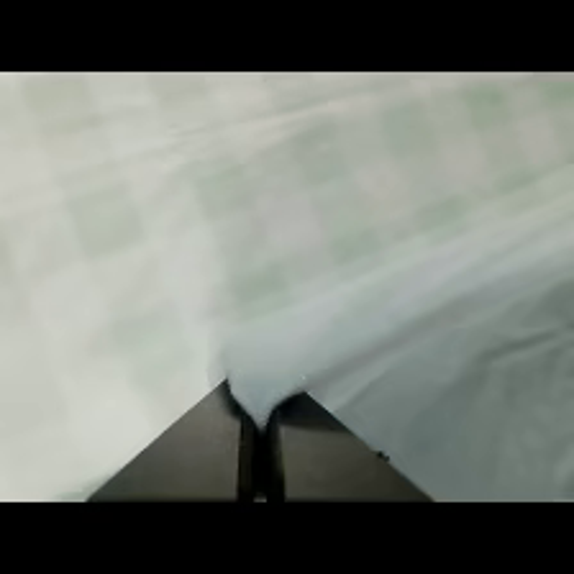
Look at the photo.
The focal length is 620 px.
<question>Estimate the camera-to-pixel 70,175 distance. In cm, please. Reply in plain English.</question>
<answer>Roughly 35.7 cm.</answer>
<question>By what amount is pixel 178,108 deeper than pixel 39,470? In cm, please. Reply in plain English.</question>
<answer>Roughly 5.1 cm farther from the camera.</answer>
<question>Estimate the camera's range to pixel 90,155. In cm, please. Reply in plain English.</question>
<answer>Somewhere near 36.2 cm.</answer>
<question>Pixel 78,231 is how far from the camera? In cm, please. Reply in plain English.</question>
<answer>The camera is 35.1 cm from pixel 78,231.</answer>
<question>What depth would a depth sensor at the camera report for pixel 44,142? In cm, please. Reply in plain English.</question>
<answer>Looks like 35.6 cm.</answer>
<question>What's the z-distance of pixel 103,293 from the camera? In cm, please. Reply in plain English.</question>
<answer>Depth: 35.0 cm.</answer>
